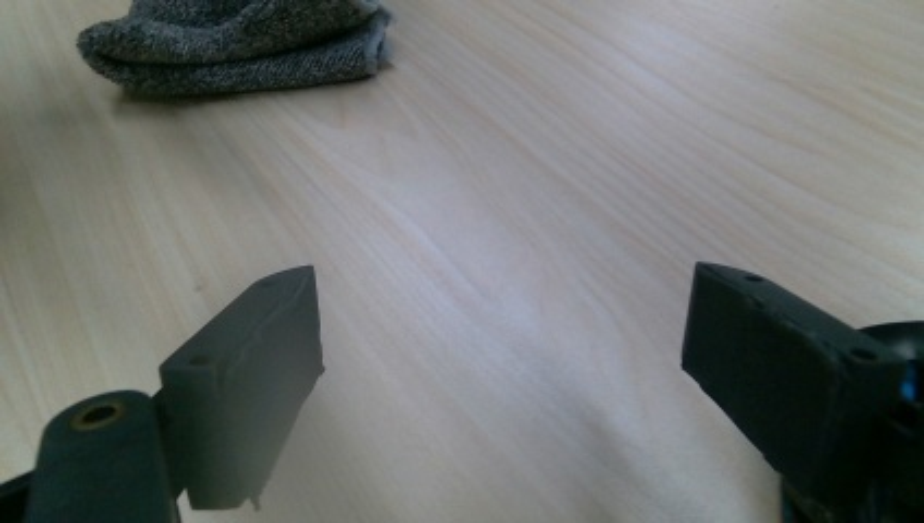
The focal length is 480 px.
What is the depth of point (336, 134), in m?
0.222
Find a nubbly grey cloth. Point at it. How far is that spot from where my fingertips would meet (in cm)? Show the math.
Where the fingertips would meet: at (498, 288), depth: about 11.2 cm
Nubbly grey cloth: at (188, 46), depth: about 22.5 cm
Forward = object depth - fingertip depth = 22.5 - 11.2 = 11.3 cm
Right of the fingertips: about -13.9 cm
Down from the fingertips: about -10.9 cm
Straight-line distance = sqrt(forward^2 + right^2 + down^2) = sqrt(11.3^2 + (-13.9)^2 + (-10.9)^2) = 21.0 cm
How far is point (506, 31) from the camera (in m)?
0.252
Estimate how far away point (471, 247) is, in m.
0.183
